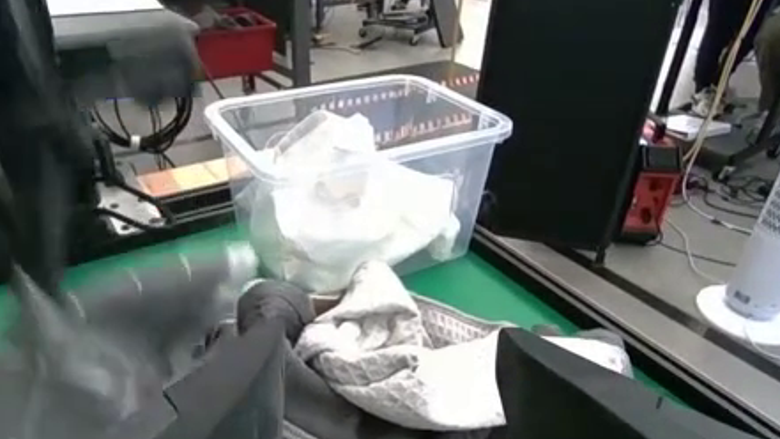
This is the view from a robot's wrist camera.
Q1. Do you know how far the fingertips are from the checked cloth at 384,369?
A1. 18.5cm

